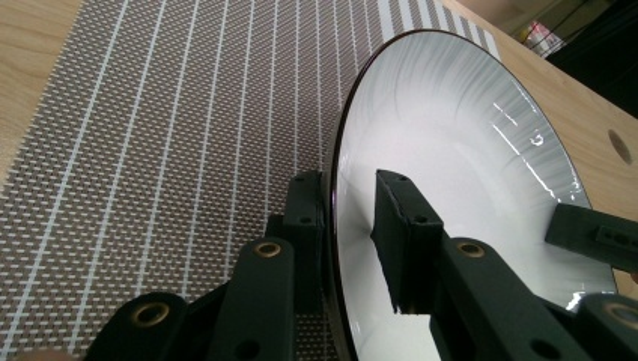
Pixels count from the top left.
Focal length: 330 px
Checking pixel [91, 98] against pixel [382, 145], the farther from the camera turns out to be pixel [382, 145].
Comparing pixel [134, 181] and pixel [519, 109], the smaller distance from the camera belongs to pixel [134, 181].
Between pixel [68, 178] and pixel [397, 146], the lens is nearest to pixel [68, 178].
